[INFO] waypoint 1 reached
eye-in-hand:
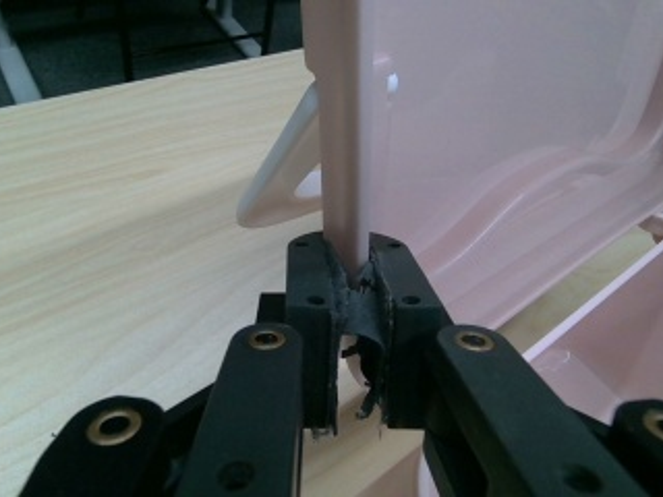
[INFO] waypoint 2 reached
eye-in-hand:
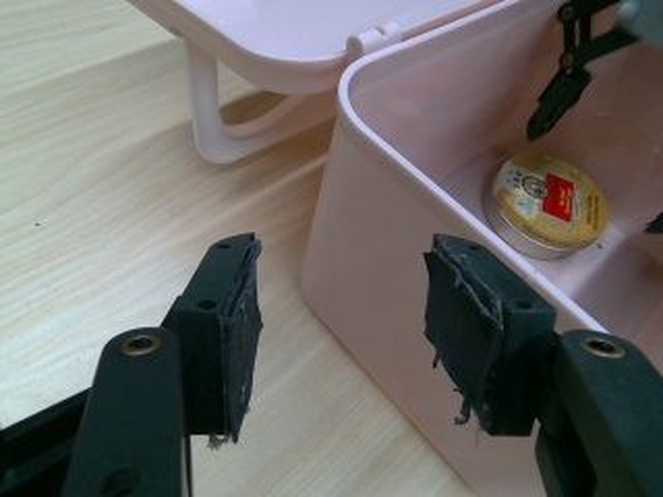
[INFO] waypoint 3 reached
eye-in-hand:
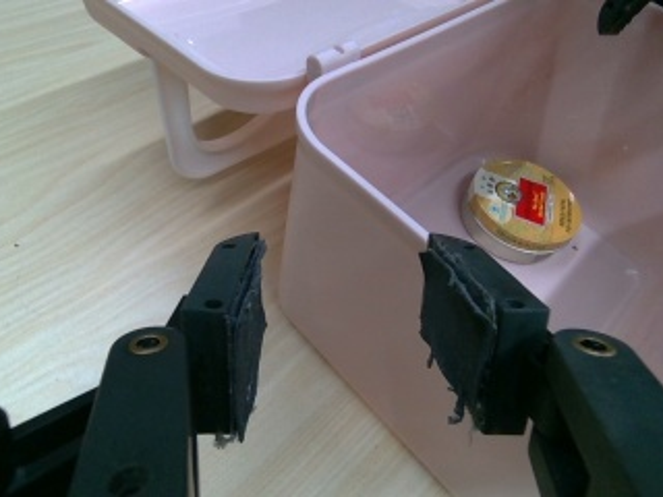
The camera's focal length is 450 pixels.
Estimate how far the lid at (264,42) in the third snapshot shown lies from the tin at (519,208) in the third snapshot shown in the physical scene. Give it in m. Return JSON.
{"estimate_m": 0.178}
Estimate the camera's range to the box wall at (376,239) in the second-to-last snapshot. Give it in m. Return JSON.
{"estimate_m": 0.159}
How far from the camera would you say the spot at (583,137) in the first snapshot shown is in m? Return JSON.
{"estimate_m": 0.197}
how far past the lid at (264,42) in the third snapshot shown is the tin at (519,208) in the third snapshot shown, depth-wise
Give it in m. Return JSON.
{"estimate_m": 0.051}
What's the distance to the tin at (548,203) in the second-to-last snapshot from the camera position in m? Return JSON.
{"estimate_m": 0.278}
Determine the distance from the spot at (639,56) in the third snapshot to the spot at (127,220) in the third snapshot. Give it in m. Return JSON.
{"estimate_m": 0.297}
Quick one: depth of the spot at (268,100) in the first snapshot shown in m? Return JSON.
{"estimate_m": 0.417}
